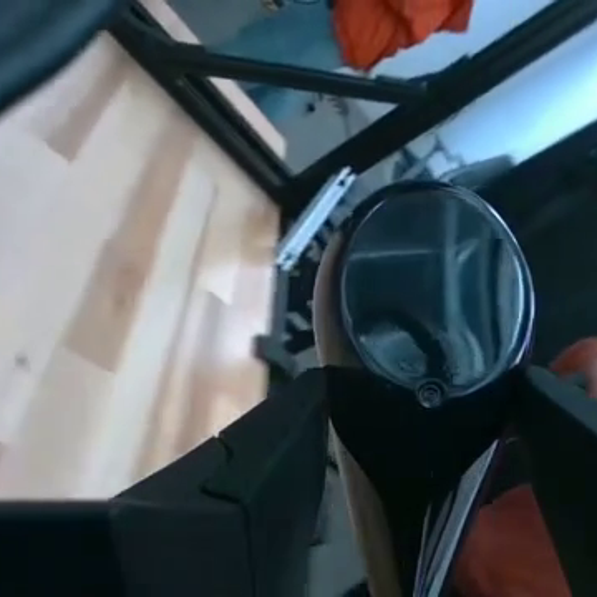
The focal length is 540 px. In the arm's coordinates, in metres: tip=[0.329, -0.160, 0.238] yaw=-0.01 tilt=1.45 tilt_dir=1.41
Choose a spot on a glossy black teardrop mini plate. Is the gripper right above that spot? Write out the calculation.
Glossy black teardrop mini plate: pixel (431, 299)
Going straight down, the gripper lands at: (426, 397)
Error right in the image ~ -0.014 m
Error up in the image ~ 0.008 m
Image right, in the arm's axes = (cos(yaw), sin(yaw)) = (cos(-0.01), sin(-0.01)) = (1.000, -0.010)
Image up, in the arm's axes = (-sin(yaw), cos(yaw)) = (0.010, 1.000)
Move = error right * image right + error up * image up = -0.014 * (1.000, -0.010) + 0.008 * (0.010, 1.000) = (-0.014, 0.008) m
Goal = tip + move = (0.329, -0.160) + (-0.014, 0.008) = (0.315, -0.152) m
Distance to move = sqrt((-0.014)**2 + 0.008**2) = 0.016 m
Lined up (within 0.02 m)? 0.016 < 0.02, so yes
